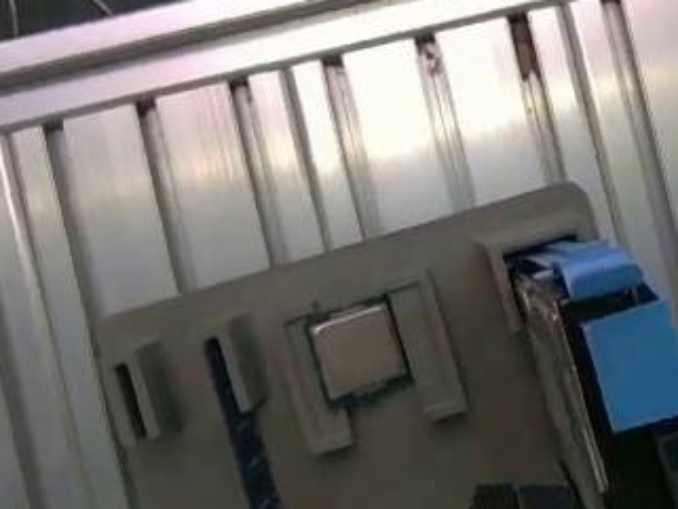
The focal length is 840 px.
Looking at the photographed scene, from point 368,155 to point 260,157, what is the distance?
0.154ft

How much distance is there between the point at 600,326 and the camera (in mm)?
185

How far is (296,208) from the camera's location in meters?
0.356

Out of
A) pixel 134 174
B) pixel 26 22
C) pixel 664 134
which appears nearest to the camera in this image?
pixel 664 134

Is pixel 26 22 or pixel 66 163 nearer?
pixel 66 163

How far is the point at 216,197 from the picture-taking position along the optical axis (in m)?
0.360

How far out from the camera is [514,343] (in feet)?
1.096

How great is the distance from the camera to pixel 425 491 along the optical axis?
0.342 m

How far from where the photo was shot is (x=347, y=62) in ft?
1.151

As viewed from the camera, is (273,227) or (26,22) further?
(26,22)

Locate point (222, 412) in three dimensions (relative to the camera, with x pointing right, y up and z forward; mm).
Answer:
(-42, -58, 326)

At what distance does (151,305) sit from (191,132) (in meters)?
0.073

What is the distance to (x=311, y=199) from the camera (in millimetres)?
356

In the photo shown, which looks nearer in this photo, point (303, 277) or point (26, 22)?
point (303, 277)

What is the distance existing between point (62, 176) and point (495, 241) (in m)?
0.185

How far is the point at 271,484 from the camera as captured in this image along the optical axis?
1.140 feet

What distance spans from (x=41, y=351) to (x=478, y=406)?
0.183 m

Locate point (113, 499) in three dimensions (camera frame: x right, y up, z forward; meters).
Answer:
(-0.092, -0.101, 0.370)

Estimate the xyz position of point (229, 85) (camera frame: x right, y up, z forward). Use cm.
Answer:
(-4.5, 7.2, 36.0)

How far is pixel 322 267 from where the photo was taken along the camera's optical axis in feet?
1.134

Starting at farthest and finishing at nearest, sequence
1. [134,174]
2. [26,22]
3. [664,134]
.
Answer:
[26,22] > [134,174] > [664,134]

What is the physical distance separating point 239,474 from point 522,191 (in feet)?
0.515

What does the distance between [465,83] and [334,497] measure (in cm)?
17.7
